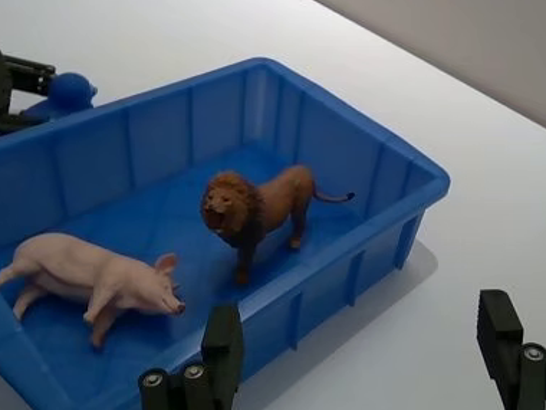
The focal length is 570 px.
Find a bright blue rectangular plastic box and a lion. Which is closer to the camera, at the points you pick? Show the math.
Bright blue rectangular plastic box: pixel (114, 174), depth ≈ 36.4 cm
Lion: pixel (239, 210), depth ≈ 29.9 cm
Depths: 29.9 < 36.4
Answer: lion
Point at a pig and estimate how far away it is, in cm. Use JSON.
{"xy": [69, 268], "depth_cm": 28.9}
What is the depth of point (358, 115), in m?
0.382
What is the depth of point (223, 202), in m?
0.295
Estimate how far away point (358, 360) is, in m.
0.316
